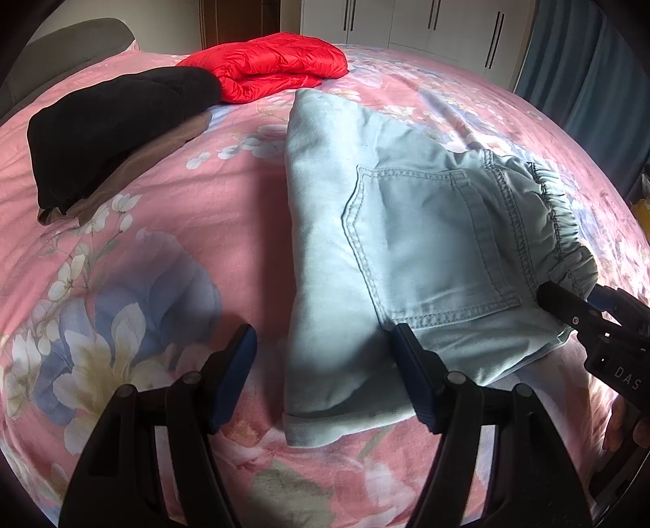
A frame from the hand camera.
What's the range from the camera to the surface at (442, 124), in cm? It's roughly 26.8 cm from the lens.
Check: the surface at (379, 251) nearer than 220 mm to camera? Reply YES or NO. YES
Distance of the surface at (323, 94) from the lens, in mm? The camera is 139 mm from the surface at (323, 94).
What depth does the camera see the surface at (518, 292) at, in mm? Depth: 120 mm.
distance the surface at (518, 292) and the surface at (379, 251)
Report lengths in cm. I'd say 9.6 cm.
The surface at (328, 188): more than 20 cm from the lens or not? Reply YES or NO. NO
